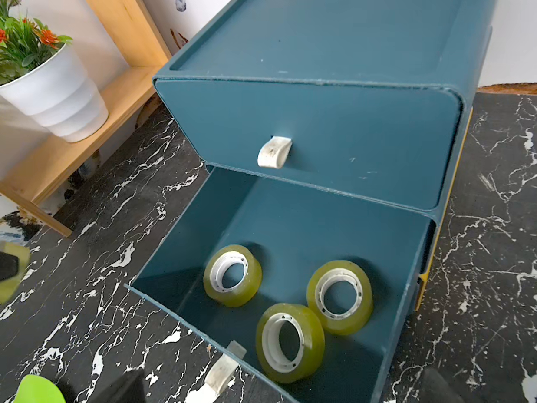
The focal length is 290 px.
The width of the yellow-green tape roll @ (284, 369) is 4.8 centimetres.
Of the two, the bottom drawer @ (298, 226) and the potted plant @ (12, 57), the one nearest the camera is the bottom drawer.
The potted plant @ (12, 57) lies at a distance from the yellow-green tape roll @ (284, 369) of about 58.4 centimetres.
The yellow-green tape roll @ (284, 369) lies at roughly 19.6 centimetres from the camera.
